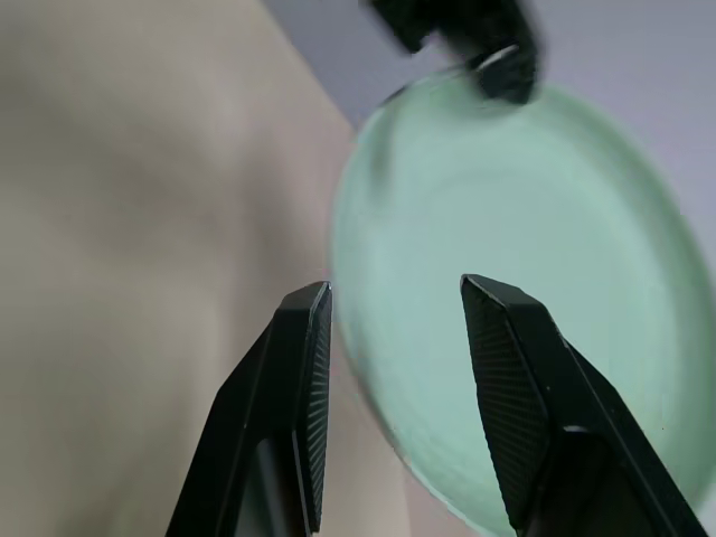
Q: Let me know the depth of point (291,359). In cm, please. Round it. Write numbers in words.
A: seven centimetres
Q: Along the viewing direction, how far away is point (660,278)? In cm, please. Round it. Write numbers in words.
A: twenty centimetres
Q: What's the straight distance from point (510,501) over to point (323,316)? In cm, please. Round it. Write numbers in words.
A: five centimetres
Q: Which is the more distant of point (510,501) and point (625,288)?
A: point (625,288)
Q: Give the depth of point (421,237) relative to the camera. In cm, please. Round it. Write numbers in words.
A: seventeen centimetres
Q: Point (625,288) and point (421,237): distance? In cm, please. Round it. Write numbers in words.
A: ten centimetres
